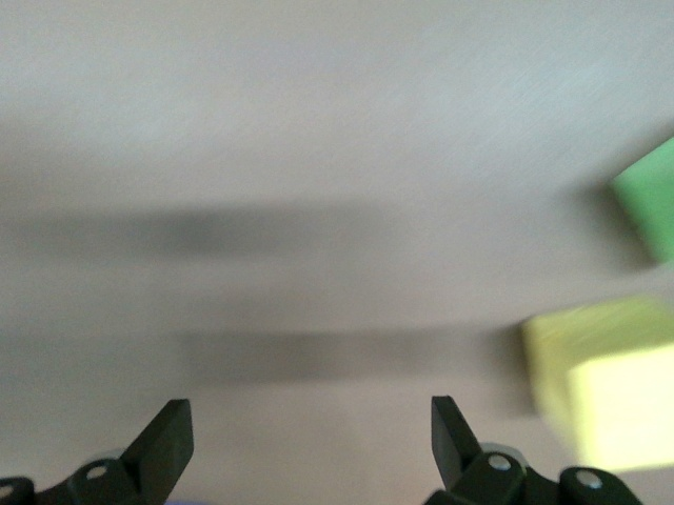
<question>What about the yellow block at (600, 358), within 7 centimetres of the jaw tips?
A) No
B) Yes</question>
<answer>A</answer>
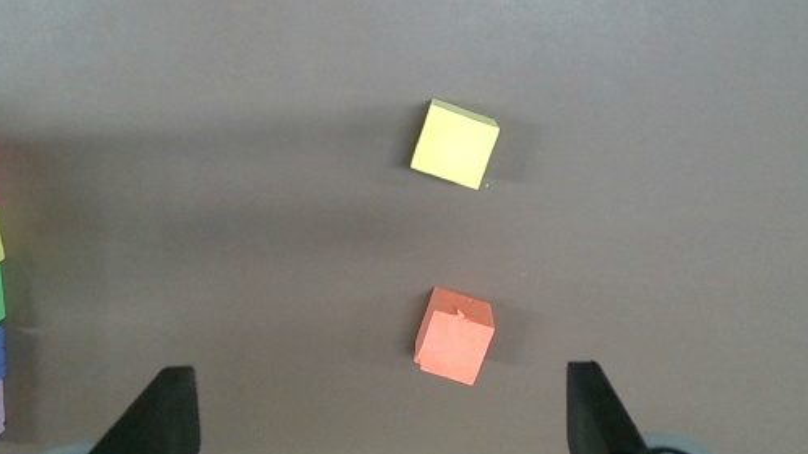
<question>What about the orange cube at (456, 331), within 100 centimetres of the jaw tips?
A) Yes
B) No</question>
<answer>A</answer>
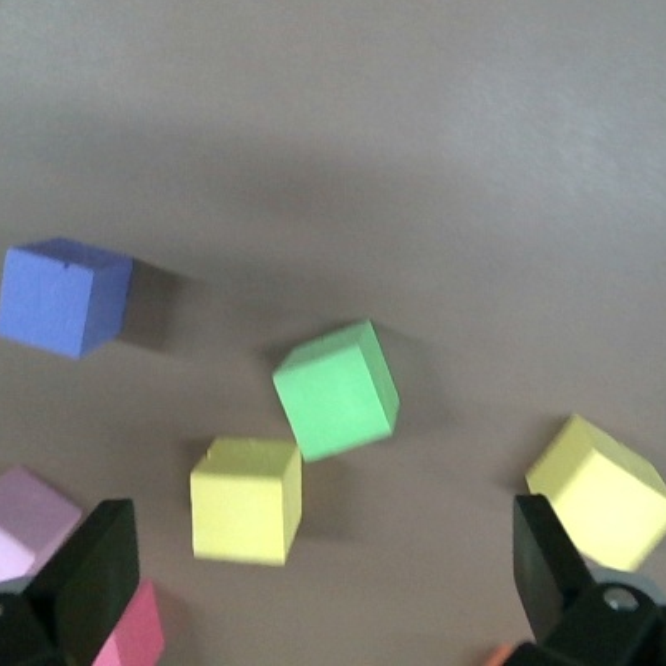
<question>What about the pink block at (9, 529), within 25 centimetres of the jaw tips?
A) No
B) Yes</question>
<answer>A</answer>
